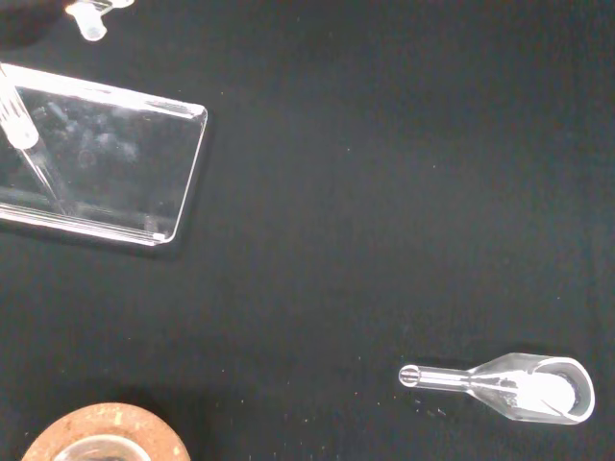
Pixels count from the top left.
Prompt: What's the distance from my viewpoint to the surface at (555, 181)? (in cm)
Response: approx. 40.1 centimetres

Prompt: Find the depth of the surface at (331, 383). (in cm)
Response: approx. 32.8 centimetres

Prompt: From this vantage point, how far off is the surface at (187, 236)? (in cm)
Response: approx. 35.2 centimetres

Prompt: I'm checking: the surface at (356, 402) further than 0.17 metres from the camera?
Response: yes

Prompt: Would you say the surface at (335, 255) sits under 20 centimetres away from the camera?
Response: no

